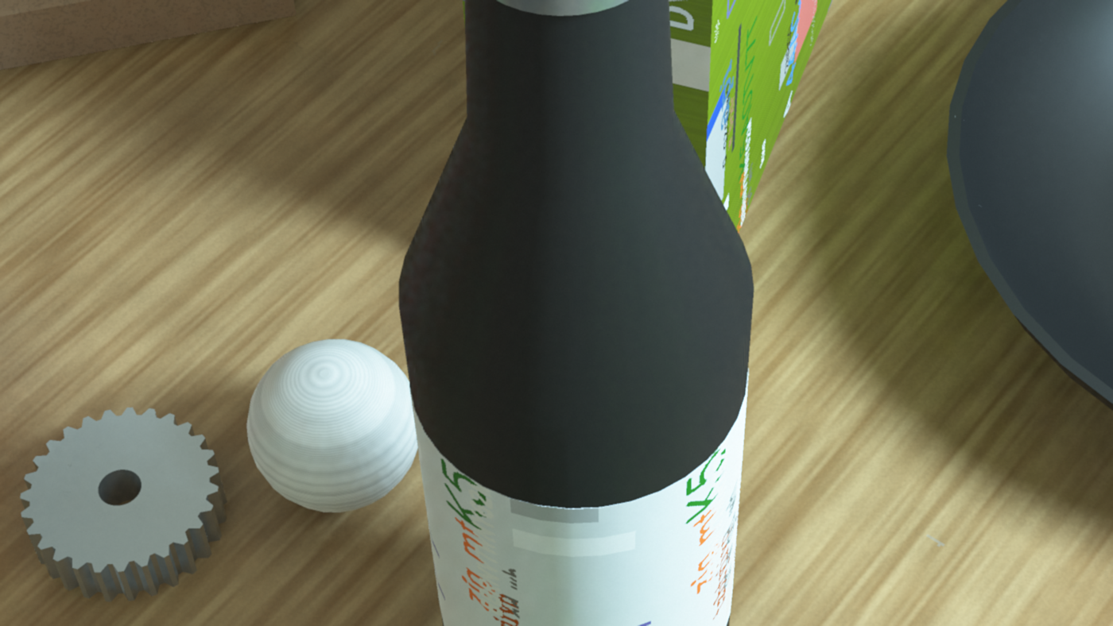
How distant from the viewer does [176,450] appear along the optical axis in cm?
48.6

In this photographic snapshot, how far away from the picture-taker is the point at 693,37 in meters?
0.441

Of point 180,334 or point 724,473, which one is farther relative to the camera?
point 180,334

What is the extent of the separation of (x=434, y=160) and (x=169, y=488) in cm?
12.6

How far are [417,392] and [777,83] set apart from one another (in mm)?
211

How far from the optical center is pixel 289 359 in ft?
1.548

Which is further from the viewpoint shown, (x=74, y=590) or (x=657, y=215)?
(x=74, y=590)

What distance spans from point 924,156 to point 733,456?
0.208 m

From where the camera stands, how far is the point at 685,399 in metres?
0.337

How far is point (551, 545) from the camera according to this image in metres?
0.361

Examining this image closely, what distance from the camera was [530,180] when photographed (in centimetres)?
31.0

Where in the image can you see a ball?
(332, 425)

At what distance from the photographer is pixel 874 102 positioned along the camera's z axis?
1.861 feet

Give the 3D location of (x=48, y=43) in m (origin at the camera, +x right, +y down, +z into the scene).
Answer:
(-0.141, -0.075, 0.580)

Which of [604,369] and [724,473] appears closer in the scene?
[604,369]

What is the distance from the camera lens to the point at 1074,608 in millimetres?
468

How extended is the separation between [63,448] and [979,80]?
240 millimetres

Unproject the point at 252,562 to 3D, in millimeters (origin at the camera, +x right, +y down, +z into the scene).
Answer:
(-70, 58, 481)
